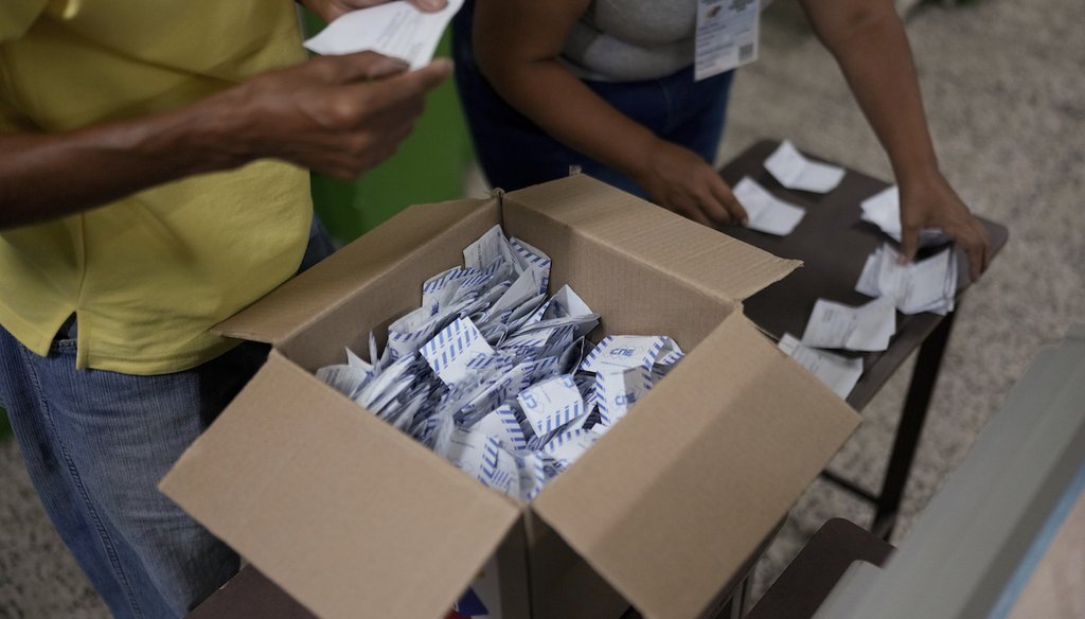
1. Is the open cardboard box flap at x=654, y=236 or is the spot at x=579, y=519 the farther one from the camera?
open cardboard box flap at x=654, y=236
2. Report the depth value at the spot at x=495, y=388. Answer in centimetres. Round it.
116
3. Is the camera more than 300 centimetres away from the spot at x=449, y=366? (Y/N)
N
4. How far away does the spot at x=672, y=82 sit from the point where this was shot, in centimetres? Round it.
162
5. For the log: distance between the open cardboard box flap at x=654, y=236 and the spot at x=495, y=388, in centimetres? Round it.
22
